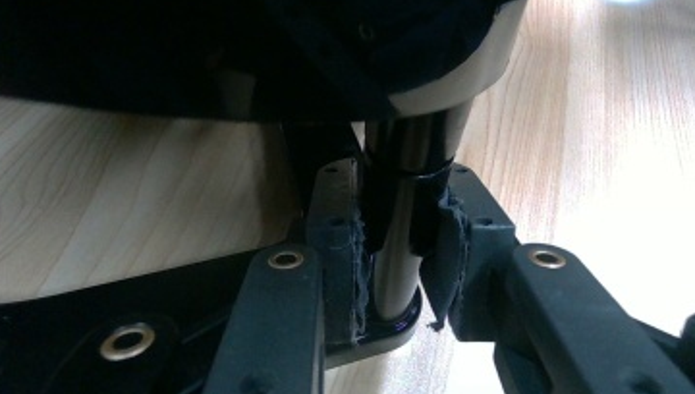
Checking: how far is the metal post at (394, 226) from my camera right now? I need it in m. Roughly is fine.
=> 0.09 meters
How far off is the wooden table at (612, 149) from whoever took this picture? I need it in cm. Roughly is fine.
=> 18 centimeters
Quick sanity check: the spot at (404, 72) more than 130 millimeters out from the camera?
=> no
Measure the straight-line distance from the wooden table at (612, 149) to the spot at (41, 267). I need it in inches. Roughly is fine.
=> 9 inches
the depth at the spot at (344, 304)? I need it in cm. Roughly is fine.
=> 9 centimeters
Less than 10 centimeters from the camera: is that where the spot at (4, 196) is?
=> no
